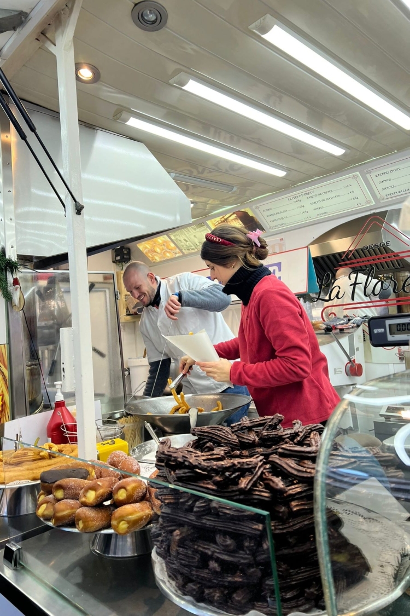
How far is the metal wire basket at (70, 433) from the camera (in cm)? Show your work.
Edges: (69, 423), (69, 444)
True span ≈ 8.8 cm
Span in the image = 444 - 423 = 21 px
Focal length ≈ 410 px
Depth = focal length · true span / span in the image = 410 · 8.8 / 21 = 171.8 cm
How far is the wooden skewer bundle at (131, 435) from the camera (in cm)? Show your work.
Edges: (130, 415), (130, 451)
True span ≈ 17.6 cm
Span in the image = 451 - 415 = 36 px
Depth = focal length · true span / span in the image = 410 · 17.6 / 36 = 200.4 cm
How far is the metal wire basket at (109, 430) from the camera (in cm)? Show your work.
Edges: (96, 429), (122, 430)
True span ≈ 10.9 cm
Span in the image = √((122 - 96)² + (430 - 429)²) = 26 px
Depth = focal length · true span / span in the image = 410 · 10.9 / 26 = 171.9 cm
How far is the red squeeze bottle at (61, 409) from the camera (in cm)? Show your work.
Edges: (59, 381), (62, 444)
True span ≈ 26.7 cm
Span in the image = √((62 - 59)² + (444 - 381)²) = 63 px
Depth = focal length · true span / span in the image = 410 · 26.7 / 63 = 173.8 cm
